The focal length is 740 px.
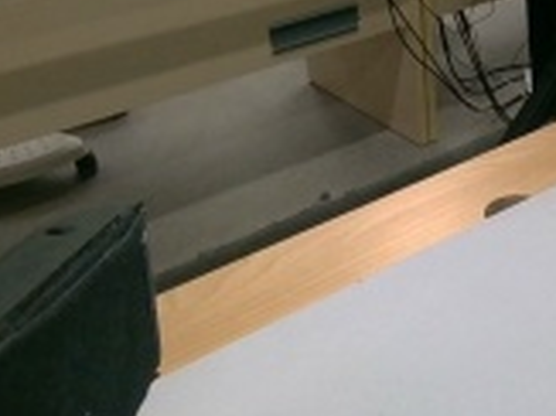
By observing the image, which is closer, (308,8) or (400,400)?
(400,400)

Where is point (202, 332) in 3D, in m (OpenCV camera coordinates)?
(-0.043, 0.076, 0.473)

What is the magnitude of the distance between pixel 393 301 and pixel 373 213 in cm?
12.9

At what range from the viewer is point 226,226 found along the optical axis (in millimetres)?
1719

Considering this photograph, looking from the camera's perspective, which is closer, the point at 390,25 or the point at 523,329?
the point at 523,329

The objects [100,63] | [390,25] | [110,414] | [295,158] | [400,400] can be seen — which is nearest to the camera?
[110,414]

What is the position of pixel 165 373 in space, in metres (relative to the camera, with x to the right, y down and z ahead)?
(-0.062, 0.095, 0.450)

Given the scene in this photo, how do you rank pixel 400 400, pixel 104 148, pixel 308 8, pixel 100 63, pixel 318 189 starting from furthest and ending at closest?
1. pixel 104 148
2. pixel 318 189
3. pixel 308 8
4. pixel 100 63
5. pixel 400 400

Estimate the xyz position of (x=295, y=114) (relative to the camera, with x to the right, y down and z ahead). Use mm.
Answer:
(55, -270, 2151)

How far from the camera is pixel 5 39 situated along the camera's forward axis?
1.340 meters

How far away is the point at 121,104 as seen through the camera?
58.61 inches

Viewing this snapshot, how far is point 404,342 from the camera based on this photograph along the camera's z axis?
0.405 meters

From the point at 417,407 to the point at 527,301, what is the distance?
10.0cm

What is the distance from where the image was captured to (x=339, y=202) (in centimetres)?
173.0

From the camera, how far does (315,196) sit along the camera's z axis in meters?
1.775

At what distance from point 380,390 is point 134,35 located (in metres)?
1.175

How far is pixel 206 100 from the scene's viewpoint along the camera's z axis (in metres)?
2.315

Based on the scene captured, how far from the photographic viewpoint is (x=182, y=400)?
0.401 m

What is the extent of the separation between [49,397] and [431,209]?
1.612 ft

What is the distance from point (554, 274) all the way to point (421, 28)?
1370mm

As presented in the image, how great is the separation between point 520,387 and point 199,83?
1.255 meters

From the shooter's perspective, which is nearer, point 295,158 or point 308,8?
point 308,8

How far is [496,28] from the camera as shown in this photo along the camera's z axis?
2.099 metres
